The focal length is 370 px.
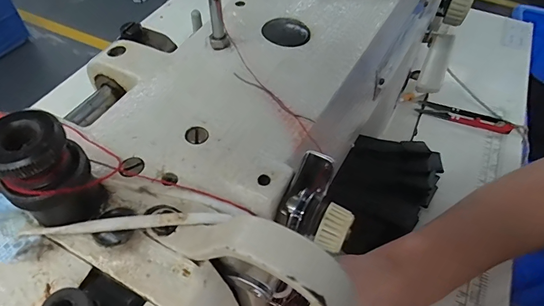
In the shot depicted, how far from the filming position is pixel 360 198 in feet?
1.174

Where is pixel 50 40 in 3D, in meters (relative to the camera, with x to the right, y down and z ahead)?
(-1.109, -0.564, 1.843)

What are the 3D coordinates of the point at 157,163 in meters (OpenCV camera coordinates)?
(-0.035, 0.003, 0.113)

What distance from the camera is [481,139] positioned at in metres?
0.421

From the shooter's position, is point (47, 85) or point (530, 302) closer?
point (530, 302)

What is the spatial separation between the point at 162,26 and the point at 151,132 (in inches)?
20.36

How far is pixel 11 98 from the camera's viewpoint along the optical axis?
183.6 cm

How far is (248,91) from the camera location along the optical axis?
0.135 m

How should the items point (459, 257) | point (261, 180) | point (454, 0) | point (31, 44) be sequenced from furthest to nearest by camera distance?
1. point (31, 44)
2. point (454, 0)
3. point (459, 257)
4. point (261, 180)

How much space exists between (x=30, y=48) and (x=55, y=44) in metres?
0.114

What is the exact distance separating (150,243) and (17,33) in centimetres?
223.3

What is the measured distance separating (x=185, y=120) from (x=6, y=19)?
2168 millimetres

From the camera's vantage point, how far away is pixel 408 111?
0.450 metres

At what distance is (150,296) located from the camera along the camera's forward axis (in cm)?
9.2

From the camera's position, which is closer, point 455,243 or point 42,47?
point 455,243

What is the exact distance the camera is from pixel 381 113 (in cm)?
41.3

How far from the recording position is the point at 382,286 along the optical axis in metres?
0.248

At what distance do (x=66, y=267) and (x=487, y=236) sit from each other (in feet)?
0.933

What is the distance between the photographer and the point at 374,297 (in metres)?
0.244

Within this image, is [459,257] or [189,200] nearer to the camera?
[189,200]

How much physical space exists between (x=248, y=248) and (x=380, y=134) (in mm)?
344

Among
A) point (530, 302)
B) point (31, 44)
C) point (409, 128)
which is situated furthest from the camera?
point (31, 44)

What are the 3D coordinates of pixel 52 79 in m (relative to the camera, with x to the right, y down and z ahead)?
(-1.134, -0.380, 1.902)
